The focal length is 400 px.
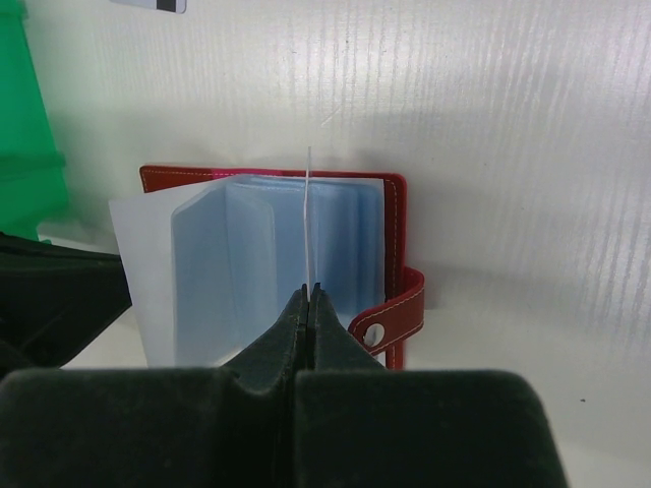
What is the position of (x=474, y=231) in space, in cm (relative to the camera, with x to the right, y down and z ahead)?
(5.9, -0.6, 16.1)

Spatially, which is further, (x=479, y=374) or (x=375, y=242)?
(x=375, y=242)

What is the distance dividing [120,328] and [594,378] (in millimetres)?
299

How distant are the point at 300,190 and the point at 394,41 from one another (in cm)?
7.3

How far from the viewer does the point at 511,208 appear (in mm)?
152

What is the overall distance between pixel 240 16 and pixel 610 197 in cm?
16.7

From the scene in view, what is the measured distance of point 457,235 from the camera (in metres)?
0.164

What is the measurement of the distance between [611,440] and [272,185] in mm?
182

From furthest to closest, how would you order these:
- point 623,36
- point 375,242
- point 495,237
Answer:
point 375,242 → point 495,237 → point 623,36

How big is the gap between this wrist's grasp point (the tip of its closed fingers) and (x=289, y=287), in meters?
0.054

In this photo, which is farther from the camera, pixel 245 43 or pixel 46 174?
pixel 46 174

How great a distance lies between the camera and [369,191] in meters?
0.173

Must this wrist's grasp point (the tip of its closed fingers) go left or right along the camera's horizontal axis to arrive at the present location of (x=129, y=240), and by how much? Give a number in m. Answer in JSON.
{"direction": "left", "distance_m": 0.085}

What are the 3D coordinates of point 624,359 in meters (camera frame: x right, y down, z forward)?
(0.113, 0.043, 0.150)

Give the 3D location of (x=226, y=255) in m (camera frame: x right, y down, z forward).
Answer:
(-0.053, 0.005, 0.206)

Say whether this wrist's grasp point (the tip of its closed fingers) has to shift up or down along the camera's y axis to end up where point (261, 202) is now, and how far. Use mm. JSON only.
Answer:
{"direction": "up", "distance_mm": 41}

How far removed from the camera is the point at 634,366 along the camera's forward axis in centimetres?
14.9

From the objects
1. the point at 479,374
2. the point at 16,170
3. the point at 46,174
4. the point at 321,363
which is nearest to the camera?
the point at 479,374

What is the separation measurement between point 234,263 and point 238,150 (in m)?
0.058

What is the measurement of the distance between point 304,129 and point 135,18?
0.371 ft

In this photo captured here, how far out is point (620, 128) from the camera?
130 millimetres

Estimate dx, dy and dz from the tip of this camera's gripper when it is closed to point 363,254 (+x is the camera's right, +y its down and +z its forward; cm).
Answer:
(2.2, -1.6, 3.4)

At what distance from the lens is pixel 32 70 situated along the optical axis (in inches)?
9.85

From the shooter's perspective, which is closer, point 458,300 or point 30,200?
point 458,300

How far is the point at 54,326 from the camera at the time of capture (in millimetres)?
213

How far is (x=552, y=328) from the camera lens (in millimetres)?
158

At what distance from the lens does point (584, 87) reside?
13.1 centimetres
